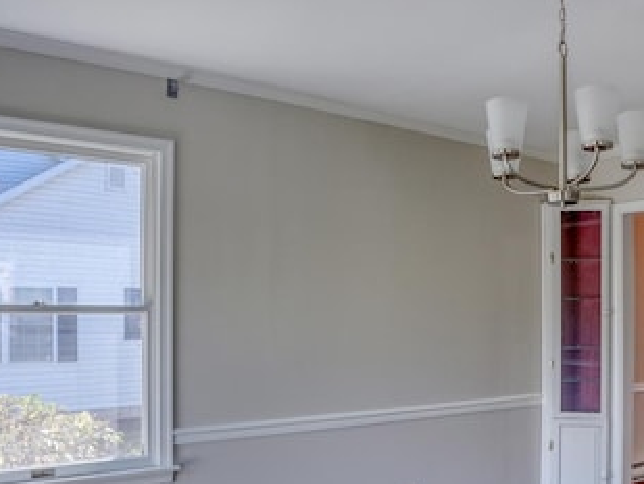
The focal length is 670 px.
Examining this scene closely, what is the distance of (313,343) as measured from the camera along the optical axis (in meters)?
3.41

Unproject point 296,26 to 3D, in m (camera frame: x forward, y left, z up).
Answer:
(2.69, 0.09, 0.81)

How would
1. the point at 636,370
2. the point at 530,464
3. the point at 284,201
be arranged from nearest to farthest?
the point at 284,201 → the point at 530,464 → the point at 636,370

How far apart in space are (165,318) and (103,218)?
502mm

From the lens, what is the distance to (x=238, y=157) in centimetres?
329

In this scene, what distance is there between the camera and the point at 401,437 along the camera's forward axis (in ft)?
12.0

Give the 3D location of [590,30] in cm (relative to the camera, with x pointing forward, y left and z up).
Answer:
(262, -103, 79)

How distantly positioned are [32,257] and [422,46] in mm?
1798

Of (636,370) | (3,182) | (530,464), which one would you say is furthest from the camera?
(636,370)

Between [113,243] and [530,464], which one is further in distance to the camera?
[530,464]

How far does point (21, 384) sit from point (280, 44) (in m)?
1.73

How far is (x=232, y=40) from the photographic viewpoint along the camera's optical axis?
285 centimetres

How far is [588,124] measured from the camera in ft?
6.73

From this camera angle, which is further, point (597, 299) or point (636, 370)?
point (636, 370)

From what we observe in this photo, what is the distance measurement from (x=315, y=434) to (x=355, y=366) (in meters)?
0.42

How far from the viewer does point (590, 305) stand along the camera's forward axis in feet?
14.3

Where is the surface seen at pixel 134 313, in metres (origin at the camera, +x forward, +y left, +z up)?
(3.01, 0.82, -0.33)

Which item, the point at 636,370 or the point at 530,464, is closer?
the point at 530,464

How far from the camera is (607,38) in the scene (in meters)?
2.69

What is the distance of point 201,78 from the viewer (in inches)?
126

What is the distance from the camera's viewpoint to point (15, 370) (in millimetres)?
2736

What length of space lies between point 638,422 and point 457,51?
3981 millimetres

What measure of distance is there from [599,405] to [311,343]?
2.10 m
